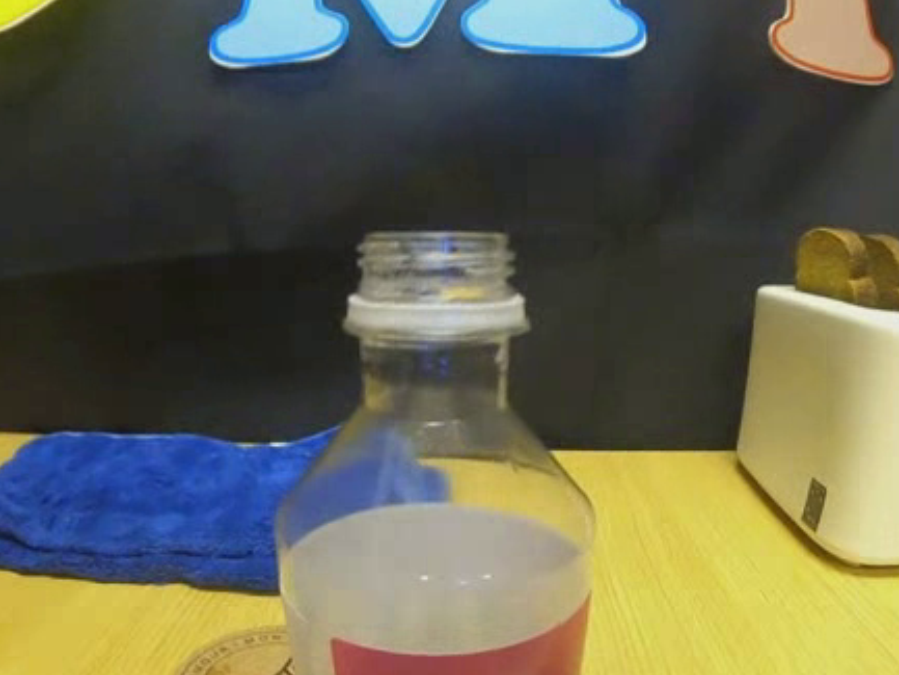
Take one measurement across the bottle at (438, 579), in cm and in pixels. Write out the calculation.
Actual size ≈ 5.2 cm
Edges: (281, 579), (588, 579)
Size in pixels = 588 - 281 = 307 px
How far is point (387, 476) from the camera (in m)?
0.105
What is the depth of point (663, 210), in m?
0.523
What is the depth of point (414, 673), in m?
0.100
